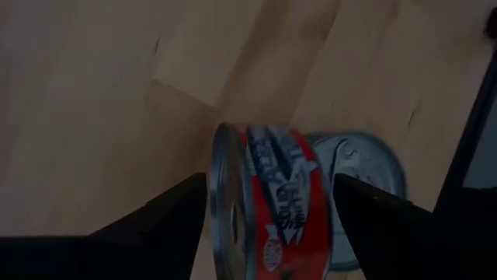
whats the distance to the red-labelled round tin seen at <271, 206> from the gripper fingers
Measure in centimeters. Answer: 2.3
